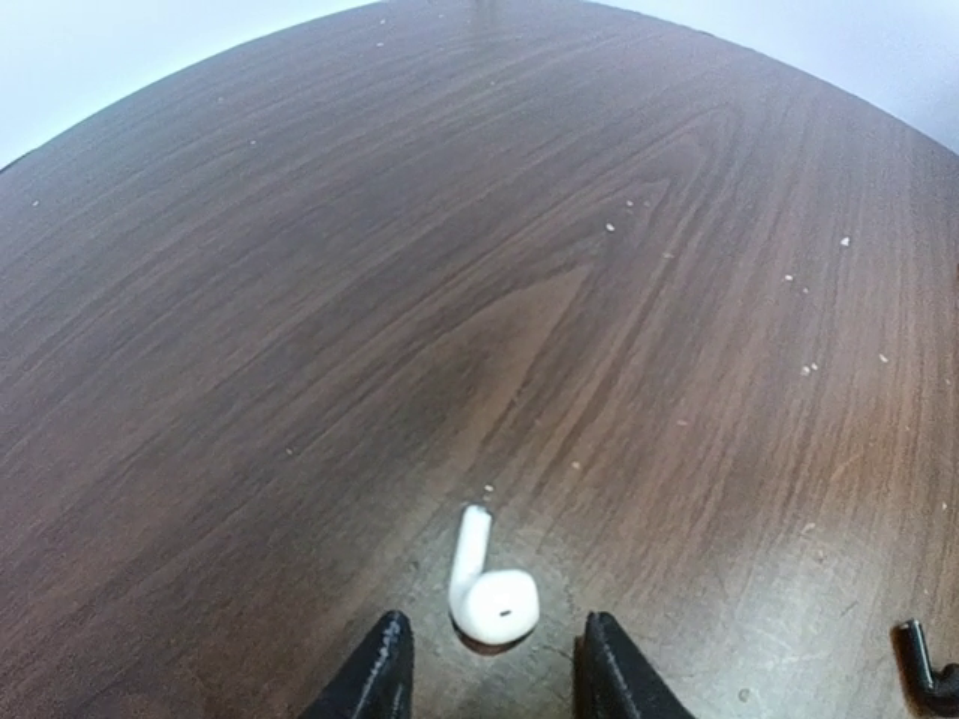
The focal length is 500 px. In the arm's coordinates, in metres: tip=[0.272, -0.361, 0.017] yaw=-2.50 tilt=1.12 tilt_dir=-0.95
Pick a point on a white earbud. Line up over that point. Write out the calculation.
White earbud: at (495, 605)
Spot straight below the gripper: (497, 635)
Offset right in the picture ≈ -0.001 m
Offset up in the picture ≈ 0.006 m
Picture right, in the arm's axes = (cos(yaw), sin(yaw)) = (cos(-2.50), sin(-2.50)) = (-0.801, -0.598)
Picture up, in the arm's axes = (-sin(yaw), cos(yaw)) = (0.598, -0.801)
Move = offset right × picture right + offset up × picture up = -0.001 × (-0.801, -0.598) + 0.006 × (0.598, -0.801) = (0.004, -0.004) m
Goal = tip + move = (0.272, -0.361) + (0.004, -0.004) = (0.276, -0.365) m
Length of the move = √(0.004² + (-0.004)²) = 0.006 m
Lined up before moving (within 0.02 m)? 0.006 < 0.02, so yes
